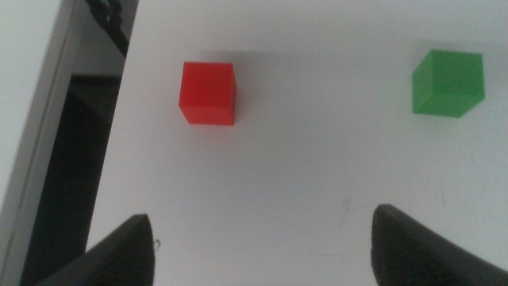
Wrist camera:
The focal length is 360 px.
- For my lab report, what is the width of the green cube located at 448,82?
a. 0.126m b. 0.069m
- b
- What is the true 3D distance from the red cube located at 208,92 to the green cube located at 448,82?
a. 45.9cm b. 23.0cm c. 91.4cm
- b
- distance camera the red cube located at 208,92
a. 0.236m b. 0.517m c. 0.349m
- c
